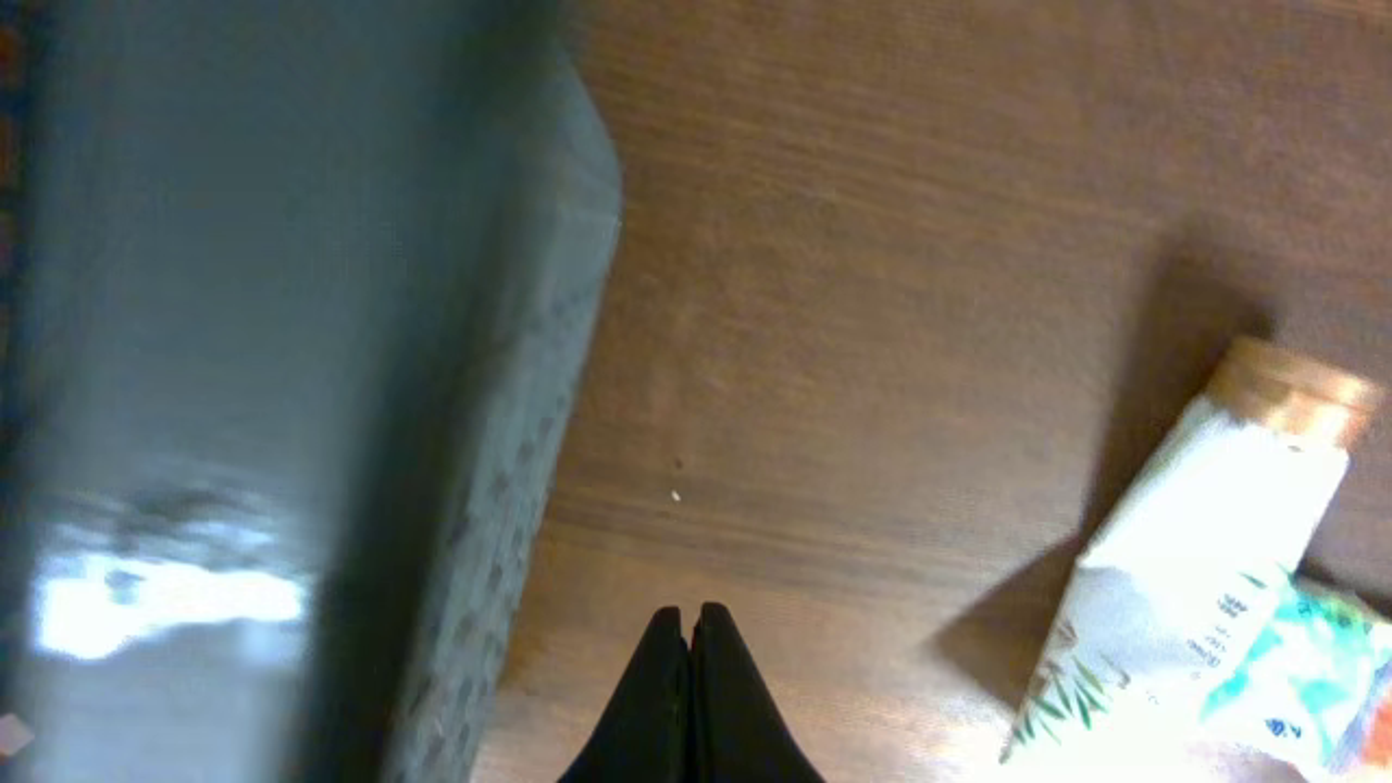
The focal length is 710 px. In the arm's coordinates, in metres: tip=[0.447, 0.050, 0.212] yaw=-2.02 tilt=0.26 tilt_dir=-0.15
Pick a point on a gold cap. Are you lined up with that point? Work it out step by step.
Gold cap: pixel (1284, 390)
Going straight down, the gripper lands at: (737, 368)
Offset right in the image ≈ 0.200 m
Offset up in the image ≈ 0.003 m
Image right, in the arm's axes = (cos(yaw), sin(yaw)) = (cos(-2.02), sin(-2.02)) = (-0.434, -0.901)
Image up, in the arm's axes = (-sin(yaw), cos(yaw)) = (0.901, -0.434)
Move = offset right × image right + offset up × image up = 0.200 × (-0.434, -0.901) + 0.003 × (0.901, -0.434) = (-0.084, -0.182) m
New position = tip + move = (0.447, 0.050) + (-0.084, -0.182) = (0.363, -0.132) m
Length of the move = √((-0.084)² + (-0.182)²) = 0.200 m
Lined up (within 0.02 m)? 0.200 ≥ 0.02, so no
